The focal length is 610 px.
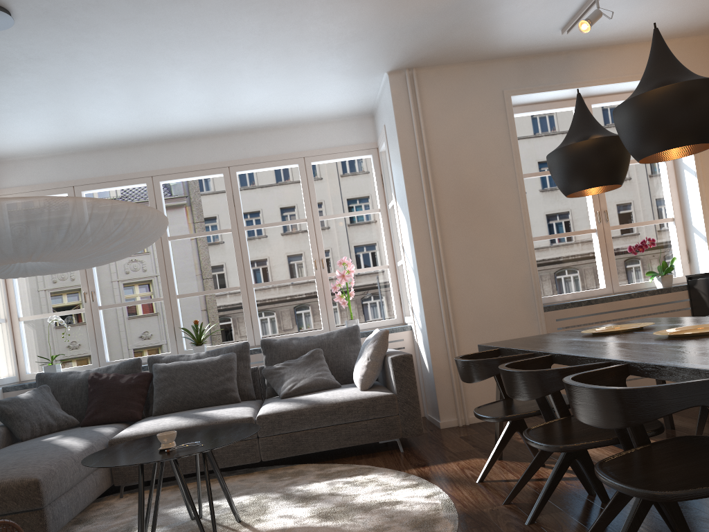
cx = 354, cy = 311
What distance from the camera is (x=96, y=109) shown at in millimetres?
4625

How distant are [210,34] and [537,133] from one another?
51.2 meters

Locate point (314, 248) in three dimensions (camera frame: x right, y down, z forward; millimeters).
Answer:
(-365, -584, 5618)

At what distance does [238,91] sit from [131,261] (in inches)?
2338

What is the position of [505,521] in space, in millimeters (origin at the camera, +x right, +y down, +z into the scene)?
(641, 886, 2593)

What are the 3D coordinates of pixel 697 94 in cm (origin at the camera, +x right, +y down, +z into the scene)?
(128, -81, 228)

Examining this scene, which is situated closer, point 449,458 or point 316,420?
point 449,458

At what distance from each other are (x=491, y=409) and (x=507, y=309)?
187cm

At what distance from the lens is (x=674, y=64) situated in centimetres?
241

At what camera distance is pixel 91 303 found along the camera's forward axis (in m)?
5.45

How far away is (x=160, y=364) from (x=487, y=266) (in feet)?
8.79

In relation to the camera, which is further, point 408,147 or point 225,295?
point 225,295

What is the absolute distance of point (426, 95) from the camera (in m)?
4.77

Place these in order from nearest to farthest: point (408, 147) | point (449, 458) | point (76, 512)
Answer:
point (76, 512) < point (449, 458) < point (408, 147)

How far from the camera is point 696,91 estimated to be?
2283 millimetres

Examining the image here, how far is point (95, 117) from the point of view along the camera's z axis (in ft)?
15.6

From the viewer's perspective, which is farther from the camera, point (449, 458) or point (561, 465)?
point (449, 458)

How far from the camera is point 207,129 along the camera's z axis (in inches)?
214

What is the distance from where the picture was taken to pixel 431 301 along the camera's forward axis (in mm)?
4743

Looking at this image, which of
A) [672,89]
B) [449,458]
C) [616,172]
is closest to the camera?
[672,89]

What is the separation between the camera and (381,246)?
58.5 m

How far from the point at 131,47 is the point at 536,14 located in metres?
2.65

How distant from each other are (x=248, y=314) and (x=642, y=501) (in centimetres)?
409
